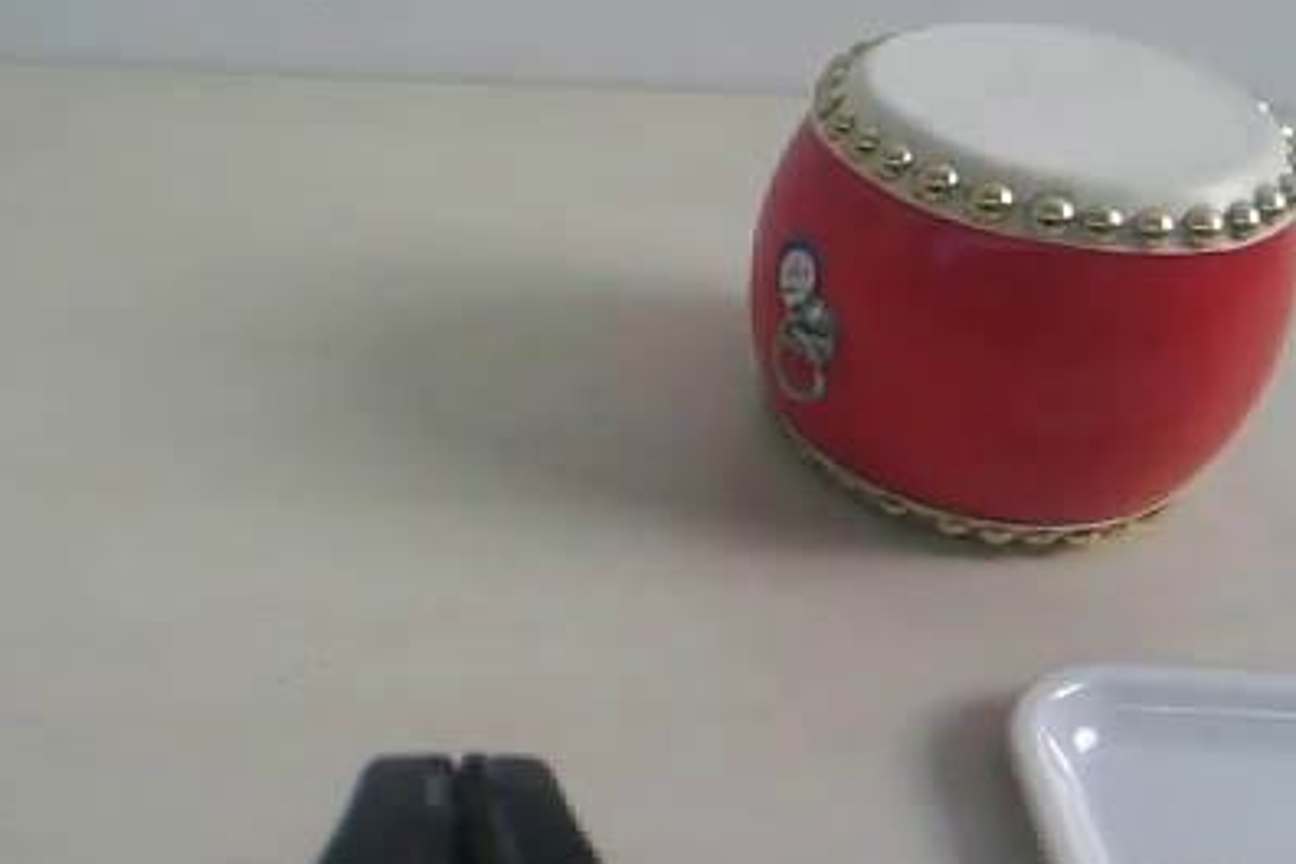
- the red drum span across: 0.134 meters
